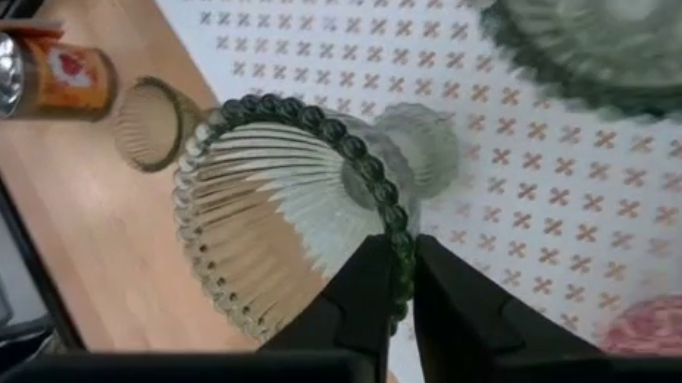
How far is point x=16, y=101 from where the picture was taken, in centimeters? 41.1 cm
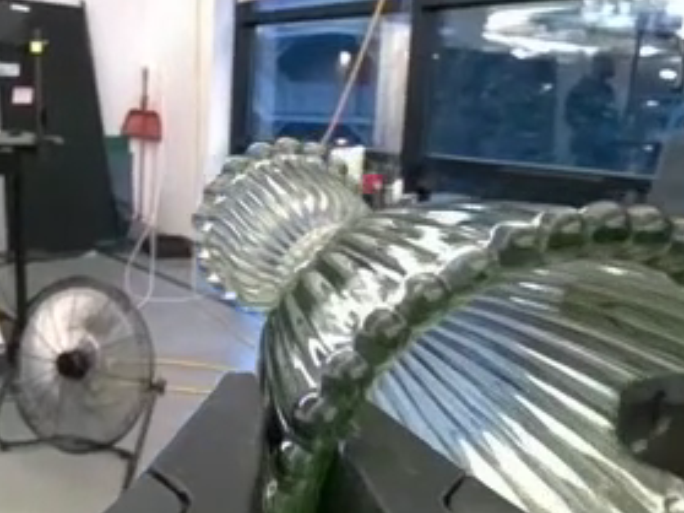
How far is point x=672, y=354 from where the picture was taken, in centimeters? 12.2 cm
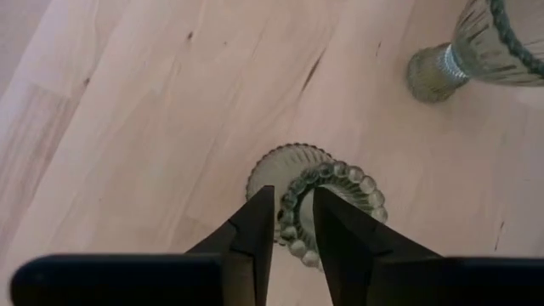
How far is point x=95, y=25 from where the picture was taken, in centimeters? 18.7 cm
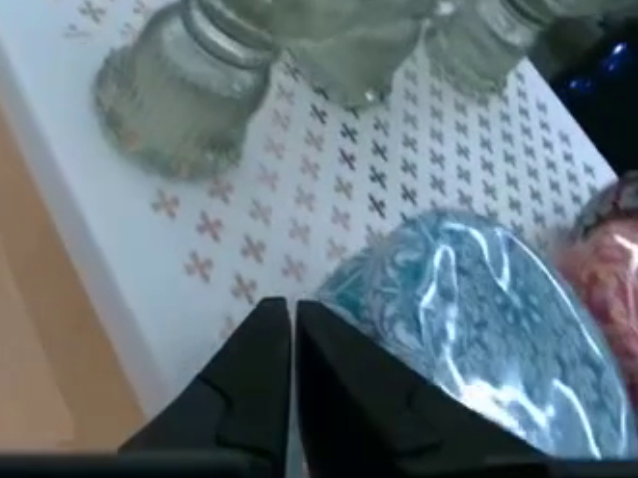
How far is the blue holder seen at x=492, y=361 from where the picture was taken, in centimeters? 12.2 cm
